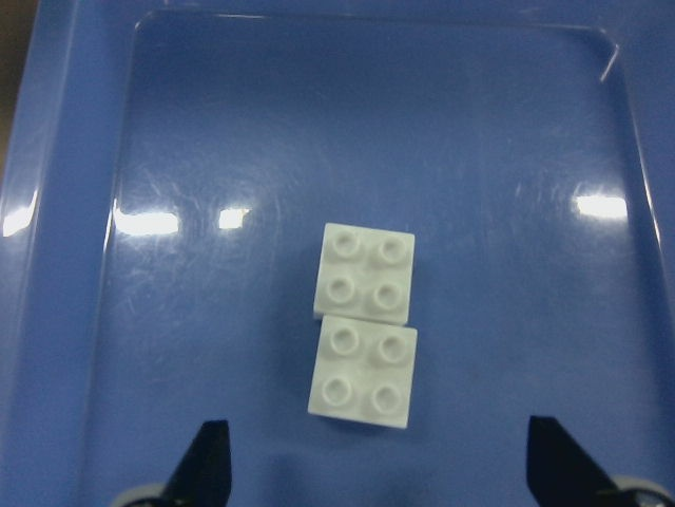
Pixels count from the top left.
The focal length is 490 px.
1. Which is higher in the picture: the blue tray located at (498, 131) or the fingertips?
the blue tray located at (498, 131)
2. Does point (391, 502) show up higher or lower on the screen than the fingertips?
lower
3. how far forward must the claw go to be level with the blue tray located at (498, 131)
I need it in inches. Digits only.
2.2
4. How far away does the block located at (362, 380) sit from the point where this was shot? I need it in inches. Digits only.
6.2
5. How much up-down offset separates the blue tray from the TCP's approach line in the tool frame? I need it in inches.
4.2 up
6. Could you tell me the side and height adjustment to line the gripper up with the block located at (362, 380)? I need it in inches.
0.2 to the left; 0.7 up
